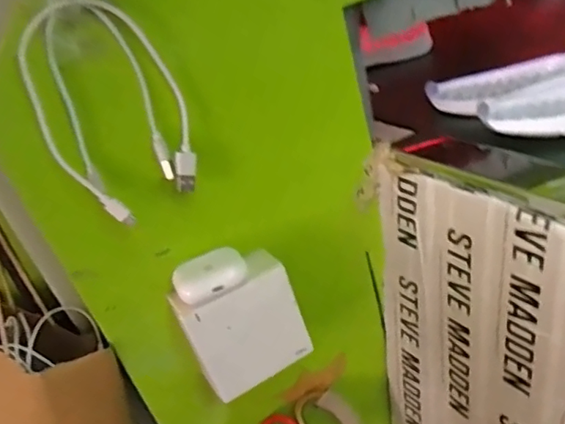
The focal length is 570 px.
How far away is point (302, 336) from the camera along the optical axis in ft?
1.49

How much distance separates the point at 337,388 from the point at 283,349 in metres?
0.14

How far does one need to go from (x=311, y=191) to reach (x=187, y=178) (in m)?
0.12

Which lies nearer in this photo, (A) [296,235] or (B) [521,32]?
(A) [296,235]

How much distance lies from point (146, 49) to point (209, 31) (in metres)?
0.04

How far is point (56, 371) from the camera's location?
409 mm

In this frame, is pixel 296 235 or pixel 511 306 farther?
pixel 296 235

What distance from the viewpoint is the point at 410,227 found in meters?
0.48

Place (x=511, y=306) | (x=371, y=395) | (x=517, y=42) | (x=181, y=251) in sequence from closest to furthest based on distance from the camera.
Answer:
(x=511, y=306)
(x=181, y=251)
(x=371, y=395)
(x=517, y=42)

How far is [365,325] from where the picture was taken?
1.800ft

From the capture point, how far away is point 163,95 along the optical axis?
0.40 m

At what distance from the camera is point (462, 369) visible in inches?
18.33

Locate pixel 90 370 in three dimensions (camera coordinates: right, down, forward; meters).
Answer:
(-0.140, 0.118, 0.418)

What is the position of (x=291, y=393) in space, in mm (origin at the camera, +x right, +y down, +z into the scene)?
(9, 177, 537)

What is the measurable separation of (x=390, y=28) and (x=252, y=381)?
319 mm

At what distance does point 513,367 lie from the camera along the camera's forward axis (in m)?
0.41

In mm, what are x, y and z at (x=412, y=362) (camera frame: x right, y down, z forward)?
(126, 146, 531)

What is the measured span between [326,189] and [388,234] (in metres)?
0.07

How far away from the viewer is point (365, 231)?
0.52 meters

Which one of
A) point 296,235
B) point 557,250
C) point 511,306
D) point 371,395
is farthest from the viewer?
point 371,395

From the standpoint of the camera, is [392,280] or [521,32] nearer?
[392,280]

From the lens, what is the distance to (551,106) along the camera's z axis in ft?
1.59

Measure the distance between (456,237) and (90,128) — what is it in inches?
10.54
